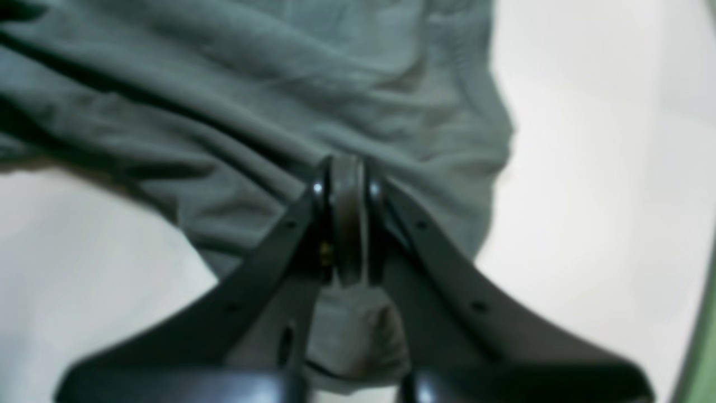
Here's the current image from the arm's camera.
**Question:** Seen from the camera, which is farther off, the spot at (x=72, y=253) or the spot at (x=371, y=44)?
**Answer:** spot at (x=371, y=44)

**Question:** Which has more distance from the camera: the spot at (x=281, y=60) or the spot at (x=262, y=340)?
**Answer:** spot at (x=281, y=60)

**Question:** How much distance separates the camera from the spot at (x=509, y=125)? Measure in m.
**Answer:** 0.205

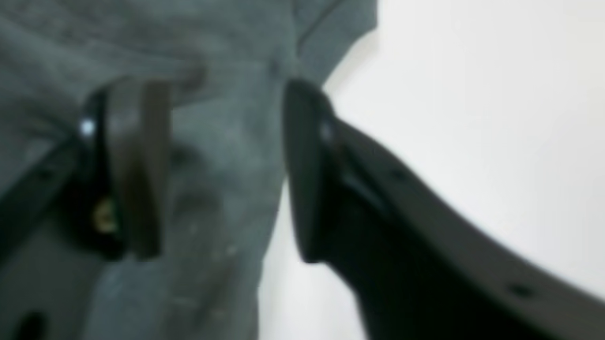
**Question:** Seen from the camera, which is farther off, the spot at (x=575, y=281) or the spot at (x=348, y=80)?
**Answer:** spot at (x=575, y=281)

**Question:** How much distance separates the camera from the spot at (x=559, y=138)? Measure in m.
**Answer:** 0.203

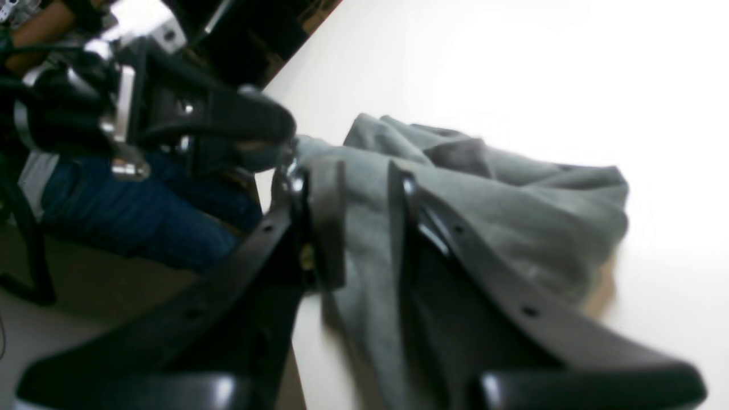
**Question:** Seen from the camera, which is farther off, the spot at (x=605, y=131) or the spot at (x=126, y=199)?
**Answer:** spot at (x=126, y=199)

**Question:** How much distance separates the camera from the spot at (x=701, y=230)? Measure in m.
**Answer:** 0.143

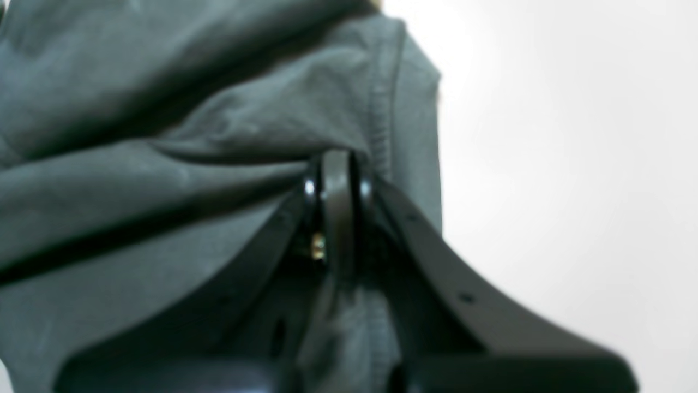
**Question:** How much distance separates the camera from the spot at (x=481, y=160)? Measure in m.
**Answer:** 0.112

